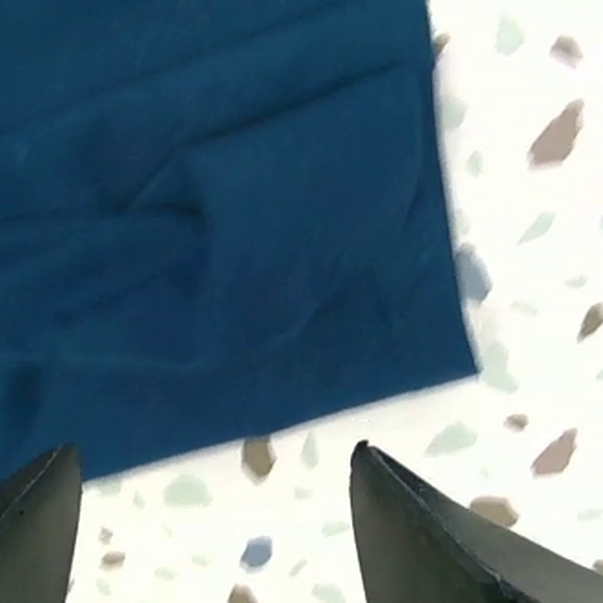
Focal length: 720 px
Looking down the gripper's axis, the fingertips are behind the navy cloth at (93, 189) by 4.6 inches.
The lateral move that lines the hand up with the navy cloth at (93, 189) is 1.6 inches to the left.
